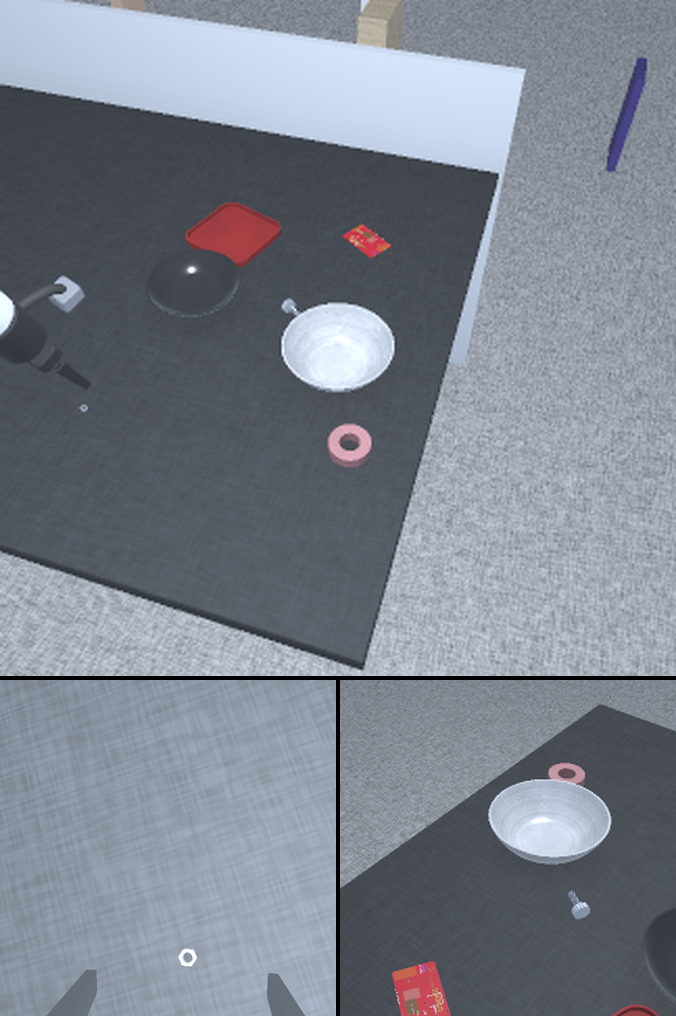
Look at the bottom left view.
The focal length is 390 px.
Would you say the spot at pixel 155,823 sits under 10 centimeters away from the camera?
Nope.
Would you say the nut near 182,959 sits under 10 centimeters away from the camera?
Nope.
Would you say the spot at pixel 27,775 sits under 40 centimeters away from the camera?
Yep.
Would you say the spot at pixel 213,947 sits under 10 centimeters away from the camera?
Nope.
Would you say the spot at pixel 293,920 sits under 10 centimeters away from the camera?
Nope.
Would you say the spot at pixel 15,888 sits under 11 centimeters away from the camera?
Nope.
